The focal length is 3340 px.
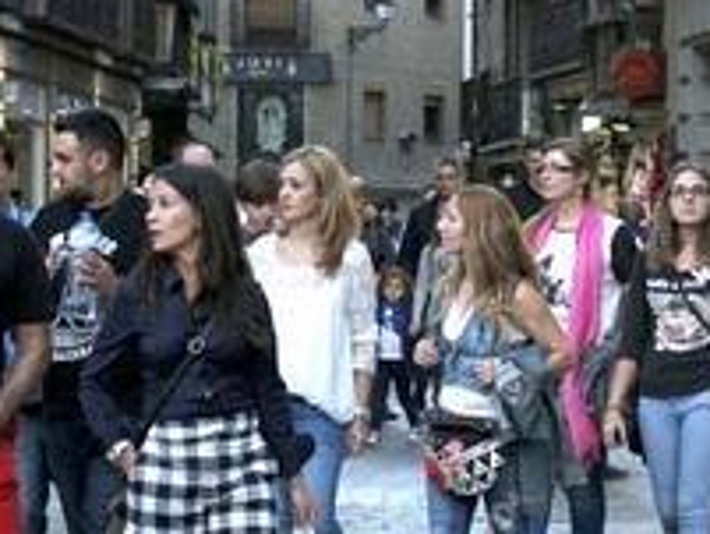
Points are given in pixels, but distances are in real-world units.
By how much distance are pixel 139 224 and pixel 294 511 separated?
98.6 inches

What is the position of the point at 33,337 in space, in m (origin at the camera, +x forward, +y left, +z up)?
(9.18, 0.88, -0.19)

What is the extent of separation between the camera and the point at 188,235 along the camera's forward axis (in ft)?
29.0

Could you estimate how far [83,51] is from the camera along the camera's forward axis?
4176 centimetres

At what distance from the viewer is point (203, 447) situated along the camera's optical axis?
8696 millimetres

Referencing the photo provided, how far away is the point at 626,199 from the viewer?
70.6 feet

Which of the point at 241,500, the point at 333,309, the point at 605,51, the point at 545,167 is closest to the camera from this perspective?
the point at 241,500

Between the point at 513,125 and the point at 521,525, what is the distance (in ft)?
177

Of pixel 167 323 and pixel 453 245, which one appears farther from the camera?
pixel 453 245

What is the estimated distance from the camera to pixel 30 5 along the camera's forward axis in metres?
37.2

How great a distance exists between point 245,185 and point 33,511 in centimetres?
183

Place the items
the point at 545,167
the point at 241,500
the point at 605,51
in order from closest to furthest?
the point at 241,500, the point at 545,167, the point at 605,51

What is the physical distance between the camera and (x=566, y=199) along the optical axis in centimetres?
1318

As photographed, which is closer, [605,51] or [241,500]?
[241,500]

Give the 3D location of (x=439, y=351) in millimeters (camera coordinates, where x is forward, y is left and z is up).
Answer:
(11603, -295, -295)

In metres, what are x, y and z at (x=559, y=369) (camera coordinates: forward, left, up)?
(11.33, -0.70, -0.35)

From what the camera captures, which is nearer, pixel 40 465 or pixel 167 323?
pixel 167 323

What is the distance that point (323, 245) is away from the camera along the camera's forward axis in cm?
1056

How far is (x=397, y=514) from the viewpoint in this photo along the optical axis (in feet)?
58.7

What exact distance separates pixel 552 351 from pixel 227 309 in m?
2.73

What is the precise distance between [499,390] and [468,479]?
32 cm

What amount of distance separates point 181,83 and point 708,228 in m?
41.0

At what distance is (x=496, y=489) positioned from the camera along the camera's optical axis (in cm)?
1134
